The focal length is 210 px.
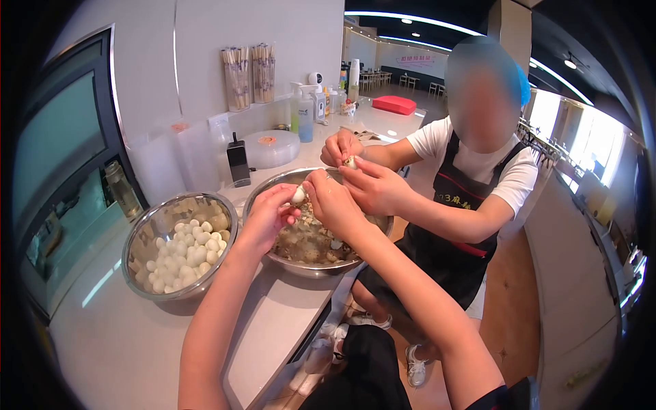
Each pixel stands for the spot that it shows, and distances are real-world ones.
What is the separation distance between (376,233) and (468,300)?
59.3 centimetres

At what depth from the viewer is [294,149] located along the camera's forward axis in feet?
2.44

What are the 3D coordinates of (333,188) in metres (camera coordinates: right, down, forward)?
(0.001, -0.021, 0.289)

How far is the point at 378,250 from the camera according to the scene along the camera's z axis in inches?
10.82

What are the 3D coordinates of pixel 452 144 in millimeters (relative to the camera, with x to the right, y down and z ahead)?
(389, -191, 578)

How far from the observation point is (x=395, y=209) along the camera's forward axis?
344mm

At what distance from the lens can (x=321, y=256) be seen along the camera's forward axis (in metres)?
0.37

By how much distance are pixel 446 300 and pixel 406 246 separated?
0.58 meters

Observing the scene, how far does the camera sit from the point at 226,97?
1.992 ft

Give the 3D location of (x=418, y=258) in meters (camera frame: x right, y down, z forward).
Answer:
(0.330, 0.210, 0.745)

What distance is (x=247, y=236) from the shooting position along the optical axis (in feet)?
0.84

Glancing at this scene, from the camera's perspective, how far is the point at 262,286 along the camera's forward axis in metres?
0.42

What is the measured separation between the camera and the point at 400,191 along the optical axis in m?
0.32

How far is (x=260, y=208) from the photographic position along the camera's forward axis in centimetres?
27.4

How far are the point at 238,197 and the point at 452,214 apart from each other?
52.5 centimetres
